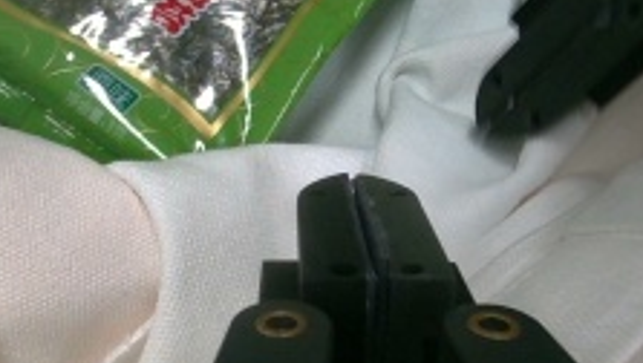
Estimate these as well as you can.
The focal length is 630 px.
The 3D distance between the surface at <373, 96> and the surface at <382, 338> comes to 10 centimetres.
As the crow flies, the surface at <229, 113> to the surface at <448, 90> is 5 centimetres.
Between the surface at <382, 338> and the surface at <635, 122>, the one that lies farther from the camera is the surface at <635, 122>.
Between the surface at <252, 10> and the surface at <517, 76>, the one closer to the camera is the surface at <517, 76>.
